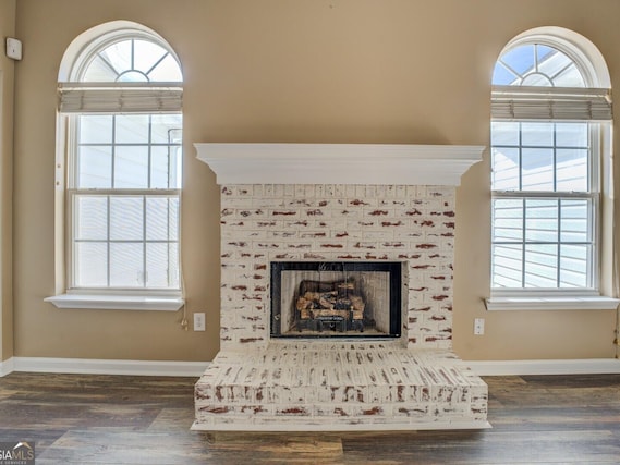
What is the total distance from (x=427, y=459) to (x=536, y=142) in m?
2.39

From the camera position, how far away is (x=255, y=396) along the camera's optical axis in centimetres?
195

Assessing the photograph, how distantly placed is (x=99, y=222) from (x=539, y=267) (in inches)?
135

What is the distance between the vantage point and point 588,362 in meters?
2.60

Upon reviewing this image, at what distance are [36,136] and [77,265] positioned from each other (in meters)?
0.99

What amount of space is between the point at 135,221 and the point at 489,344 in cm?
282

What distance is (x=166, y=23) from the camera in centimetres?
255

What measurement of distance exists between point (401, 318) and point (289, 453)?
1186 millimetres

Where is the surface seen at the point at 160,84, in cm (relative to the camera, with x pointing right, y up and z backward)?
(-111, 111, -264)

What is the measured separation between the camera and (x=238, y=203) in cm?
243

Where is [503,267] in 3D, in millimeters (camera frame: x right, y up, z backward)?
(1497, -268, -2696)

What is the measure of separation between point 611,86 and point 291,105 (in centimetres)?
241

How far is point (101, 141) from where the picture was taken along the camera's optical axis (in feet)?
8.97

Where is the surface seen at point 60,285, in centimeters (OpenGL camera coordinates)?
(-188, -40, -267)

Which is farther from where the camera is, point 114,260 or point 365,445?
point 114,260

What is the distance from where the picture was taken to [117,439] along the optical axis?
1.85m

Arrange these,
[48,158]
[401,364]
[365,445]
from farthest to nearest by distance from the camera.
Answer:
[48,158], [401,364], [365,445]

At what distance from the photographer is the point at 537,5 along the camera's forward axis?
2.56 m

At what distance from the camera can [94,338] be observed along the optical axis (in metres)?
2.61

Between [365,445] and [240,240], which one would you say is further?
[240,240]

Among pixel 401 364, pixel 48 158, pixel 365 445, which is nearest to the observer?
pixel 365 445

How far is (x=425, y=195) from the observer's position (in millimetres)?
2440
